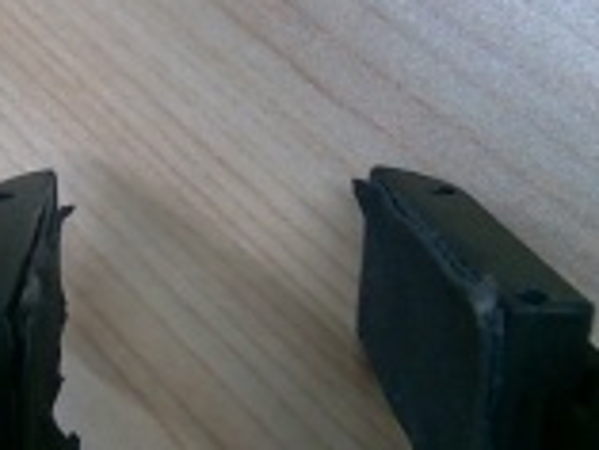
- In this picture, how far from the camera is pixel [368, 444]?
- 4.5 inches, roughly.
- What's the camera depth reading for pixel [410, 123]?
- Looks like 4.5 inches.
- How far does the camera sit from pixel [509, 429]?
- Maybe 2.9 inches.
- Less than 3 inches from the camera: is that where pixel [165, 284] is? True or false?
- False
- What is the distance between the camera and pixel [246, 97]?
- 4.4 inches or so.
